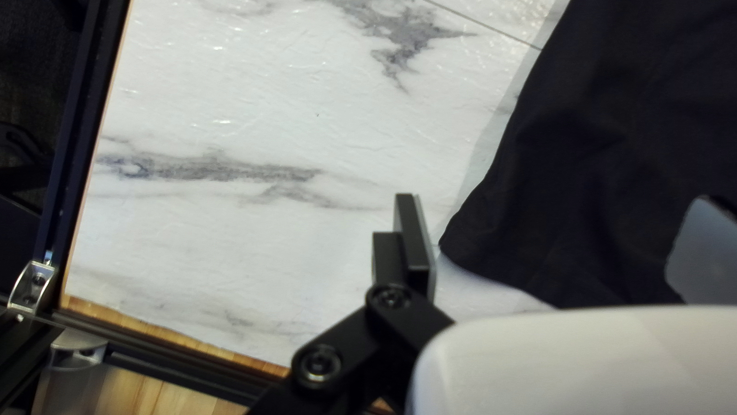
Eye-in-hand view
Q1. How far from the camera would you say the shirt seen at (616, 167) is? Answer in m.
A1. 0.316 m.

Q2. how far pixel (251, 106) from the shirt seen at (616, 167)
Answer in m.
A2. 0.239 m.

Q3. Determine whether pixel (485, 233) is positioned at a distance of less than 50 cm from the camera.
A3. Yes.

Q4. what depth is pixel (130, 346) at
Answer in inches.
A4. 13.3 in.

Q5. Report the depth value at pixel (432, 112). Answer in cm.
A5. 30.6 cm.

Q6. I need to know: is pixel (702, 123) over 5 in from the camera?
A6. Yes.

